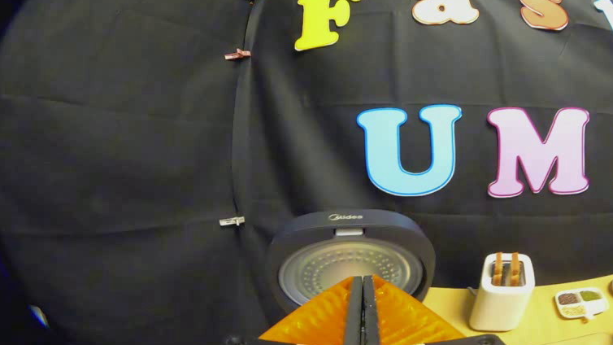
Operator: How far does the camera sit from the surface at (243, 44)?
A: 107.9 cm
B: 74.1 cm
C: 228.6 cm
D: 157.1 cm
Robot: A
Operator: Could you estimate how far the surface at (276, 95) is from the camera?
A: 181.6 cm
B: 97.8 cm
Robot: B
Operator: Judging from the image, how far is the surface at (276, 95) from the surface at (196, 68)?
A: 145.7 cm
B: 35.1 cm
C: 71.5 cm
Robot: B
